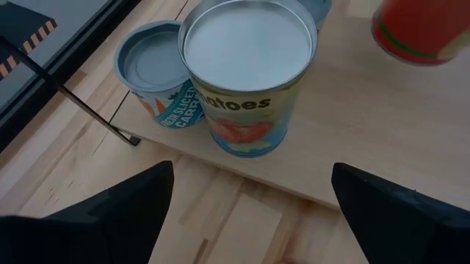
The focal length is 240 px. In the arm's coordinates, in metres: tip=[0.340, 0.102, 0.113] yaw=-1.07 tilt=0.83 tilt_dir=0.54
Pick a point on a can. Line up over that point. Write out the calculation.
Can: pixel (247, 43)
Going straight down, the gripper lands at: (255, 216)
Offset right in the picture ≈ -0.003 m
Offset up in the picture ≈ 0.062 m
Picture right, in the arm's axes = (cos(yaw), sin(yaw)) = (cos(-1.07), sin(-1.07)) = (0.480, -0.877)
Picture up, in the arm's axes = (-sin(yaw), cos(yaw)) = (0.877, 0.480)
Move = offset right · picture right + offset up · picture up = -0.003 · (0.480, -0.877) + 0.062 · (0.877, 0.480) = (0.053, 0.032) m
Target = tip + move = (0.340, 0.102) + (0.053, 0.032) = (0.393, 0.134) m
Length of the move = √(0.053² + 0.032²) = 0.062 m
Lined up before the move (within 0.02 m)? 0.062 ≥ 0.02, so no
